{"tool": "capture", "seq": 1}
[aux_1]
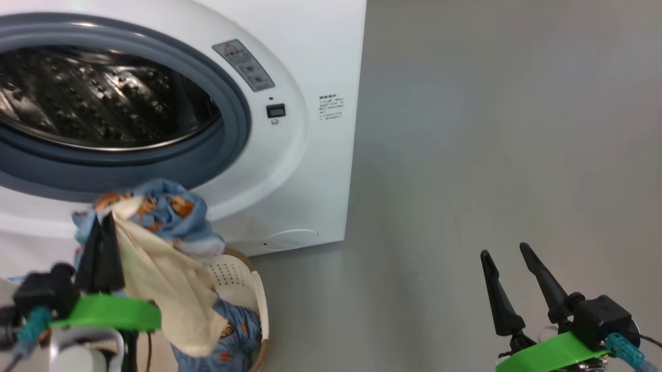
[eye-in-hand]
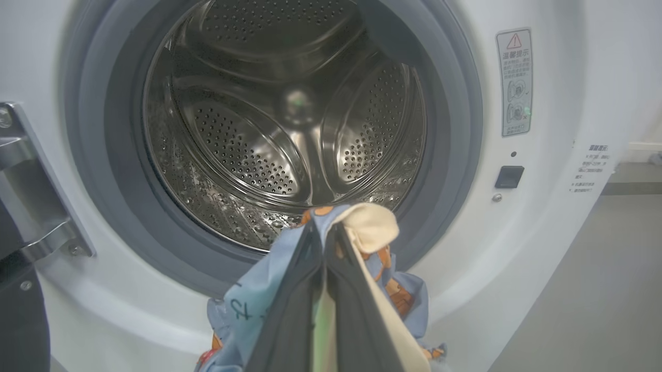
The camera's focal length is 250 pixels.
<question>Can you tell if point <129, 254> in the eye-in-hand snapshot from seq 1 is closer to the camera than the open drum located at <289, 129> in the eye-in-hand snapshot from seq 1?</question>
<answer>Yes</answer>
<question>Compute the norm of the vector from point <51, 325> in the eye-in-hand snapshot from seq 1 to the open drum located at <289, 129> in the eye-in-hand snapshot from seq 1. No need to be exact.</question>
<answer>43 centimeters</answer>
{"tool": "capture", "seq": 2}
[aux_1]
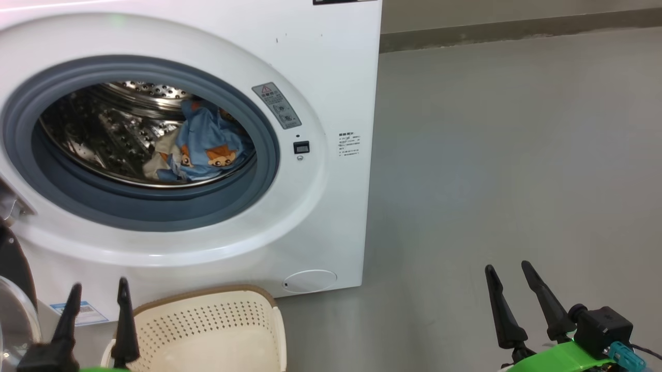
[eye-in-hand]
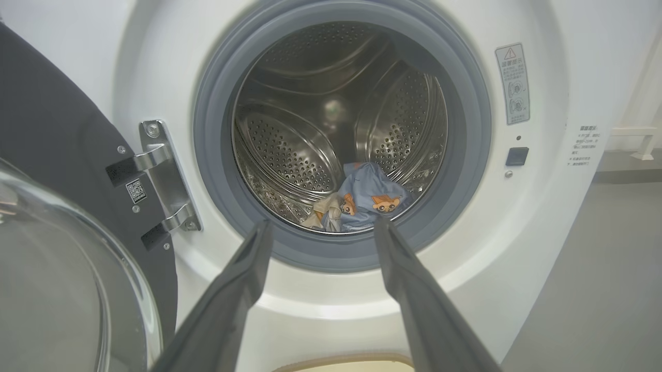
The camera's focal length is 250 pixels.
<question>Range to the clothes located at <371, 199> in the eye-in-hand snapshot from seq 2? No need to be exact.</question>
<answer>43 centimeters</answer>
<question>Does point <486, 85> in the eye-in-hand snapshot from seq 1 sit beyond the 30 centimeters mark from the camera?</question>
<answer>No</answer>
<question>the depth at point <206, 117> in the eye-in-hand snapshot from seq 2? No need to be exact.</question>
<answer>26 centimeters</answer>
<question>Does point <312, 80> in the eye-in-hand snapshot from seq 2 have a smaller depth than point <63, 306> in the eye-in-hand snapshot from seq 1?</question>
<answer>No</answer>
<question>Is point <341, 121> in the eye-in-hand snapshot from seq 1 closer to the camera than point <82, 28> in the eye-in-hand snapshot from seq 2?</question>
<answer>No</answer>
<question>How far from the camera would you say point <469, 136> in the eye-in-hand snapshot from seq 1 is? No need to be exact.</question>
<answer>21 centimeters</answer>
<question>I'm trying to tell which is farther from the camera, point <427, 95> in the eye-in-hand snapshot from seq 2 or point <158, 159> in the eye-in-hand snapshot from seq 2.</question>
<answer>Point <427, 95> in the eye-in-hand snapshot from seq 2</answer>
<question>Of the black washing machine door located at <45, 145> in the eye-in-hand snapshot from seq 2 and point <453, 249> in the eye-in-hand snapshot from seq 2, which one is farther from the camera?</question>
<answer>Point <453, 249> in the eye-in-hand snapshot from seq 2</answer>
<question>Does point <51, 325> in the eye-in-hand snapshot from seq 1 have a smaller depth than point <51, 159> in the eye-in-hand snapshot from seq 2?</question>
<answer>No</answer>
